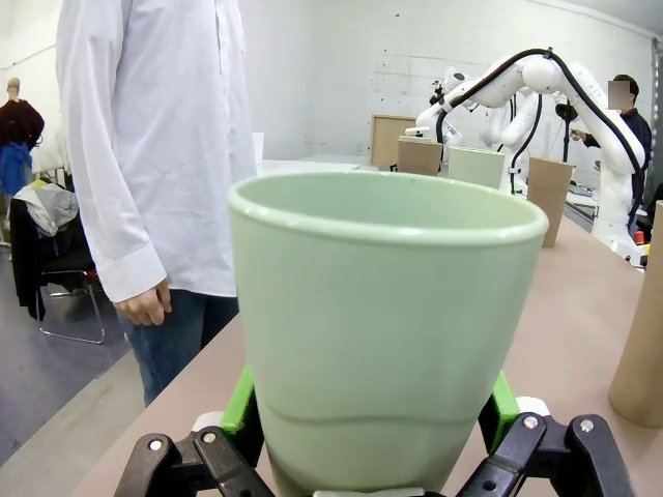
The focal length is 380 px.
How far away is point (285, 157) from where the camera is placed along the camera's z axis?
308.5cm

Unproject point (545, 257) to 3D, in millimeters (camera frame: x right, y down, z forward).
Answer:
(356, 1, 560)

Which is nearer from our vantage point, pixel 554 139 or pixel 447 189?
pixel 447 189

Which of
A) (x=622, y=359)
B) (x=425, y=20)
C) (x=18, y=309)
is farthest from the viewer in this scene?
(x=425, y=20)

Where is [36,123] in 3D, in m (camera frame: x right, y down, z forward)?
(-2.737, -1.229, 2.549)

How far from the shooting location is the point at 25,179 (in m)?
2.564

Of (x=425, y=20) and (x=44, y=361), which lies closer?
(x=44, y=361)

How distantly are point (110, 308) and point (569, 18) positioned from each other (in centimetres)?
489.7

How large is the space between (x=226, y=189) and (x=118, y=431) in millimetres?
1176

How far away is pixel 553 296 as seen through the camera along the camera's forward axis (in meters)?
0.417

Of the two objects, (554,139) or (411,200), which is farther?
(554,139)

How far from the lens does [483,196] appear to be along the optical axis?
0.330ft

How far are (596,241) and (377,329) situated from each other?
2.740 feet

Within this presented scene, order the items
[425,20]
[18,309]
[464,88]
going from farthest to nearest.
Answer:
[425,20]
[18,309]
[464,88]

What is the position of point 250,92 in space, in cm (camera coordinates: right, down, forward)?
(-54.6, -108.8, 229.7)

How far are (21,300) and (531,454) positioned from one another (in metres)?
2.371

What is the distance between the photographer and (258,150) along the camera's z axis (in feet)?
5.287

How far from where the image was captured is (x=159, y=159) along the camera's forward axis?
50.6 cm

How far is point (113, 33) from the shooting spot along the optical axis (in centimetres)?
40.0

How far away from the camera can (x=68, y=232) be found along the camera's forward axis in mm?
1857

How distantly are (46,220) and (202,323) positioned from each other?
1712mm

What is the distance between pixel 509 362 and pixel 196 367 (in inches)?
10.23

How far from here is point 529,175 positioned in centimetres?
60.4
